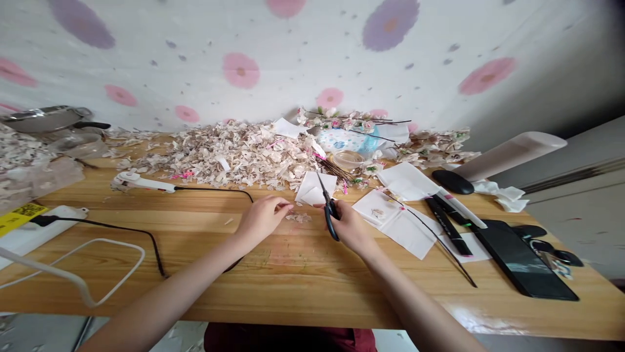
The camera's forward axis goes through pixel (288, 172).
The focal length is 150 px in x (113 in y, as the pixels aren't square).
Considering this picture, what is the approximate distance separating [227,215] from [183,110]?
0.471m

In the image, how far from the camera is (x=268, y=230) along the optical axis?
0.260 m

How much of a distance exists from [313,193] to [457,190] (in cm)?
36.7

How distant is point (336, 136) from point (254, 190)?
0.305 m

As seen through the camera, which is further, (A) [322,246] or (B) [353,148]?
(B) [353,148]

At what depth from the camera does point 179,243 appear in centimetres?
30.7

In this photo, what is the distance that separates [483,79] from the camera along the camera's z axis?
15.22 inches

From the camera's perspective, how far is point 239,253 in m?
0.234

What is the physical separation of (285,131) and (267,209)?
282 mm

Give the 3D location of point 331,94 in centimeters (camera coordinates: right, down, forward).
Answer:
(12.2, -29.3, 43.4)

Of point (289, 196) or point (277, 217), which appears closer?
point (277, 217)

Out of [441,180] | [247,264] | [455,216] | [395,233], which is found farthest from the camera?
[441,180]

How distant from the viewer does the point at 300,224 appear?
33.0 cm

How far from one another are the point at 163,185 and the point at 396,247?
540mm

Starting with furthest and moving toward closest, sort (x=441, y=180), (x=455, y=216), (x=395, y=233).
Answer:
(x=441, y=180)
(x=455, y=216)
(x=395, y=233)

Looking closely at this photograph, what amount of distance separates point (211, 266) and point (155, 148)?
20.65 inches

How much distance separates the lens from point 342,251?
0.299 meters

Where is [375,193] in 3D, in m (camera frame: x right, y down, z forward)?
(0.220, 0.067, 0.388)

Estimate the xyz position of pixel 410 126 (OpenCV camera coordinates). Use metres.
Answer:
(0.416, -0.210, 0.524)

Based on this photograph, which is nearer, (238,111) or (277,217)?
(277,217)

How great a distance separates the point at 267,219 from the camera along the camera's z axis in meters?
0.262

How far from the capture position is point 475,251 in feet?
1.012

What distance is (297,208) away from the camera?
36.4 centimetres
